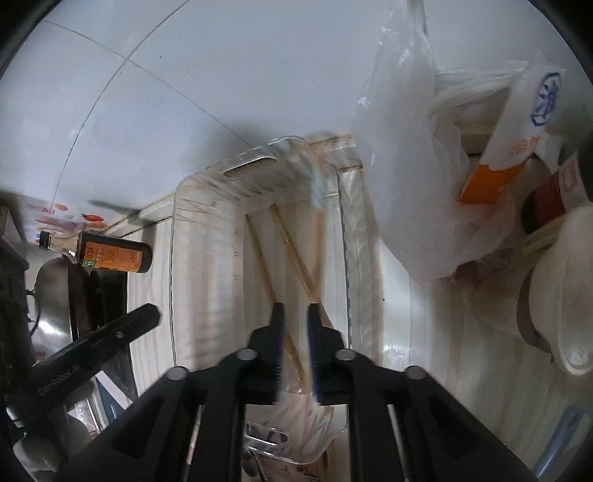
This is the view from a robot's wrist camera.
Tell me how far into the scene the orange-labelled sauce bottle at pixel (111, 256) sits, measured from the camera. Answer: 31.2 cm
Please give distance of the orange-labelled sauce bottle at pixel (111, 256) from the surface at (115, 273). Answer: 23.8 cm
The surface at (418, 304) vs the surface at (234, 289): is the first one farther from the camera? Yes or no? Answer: No
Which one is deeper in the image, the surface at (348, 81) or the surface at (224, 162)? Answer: The surface at (224, 162)
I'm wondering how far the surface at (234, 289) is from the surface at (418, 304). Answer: 22.4 cm
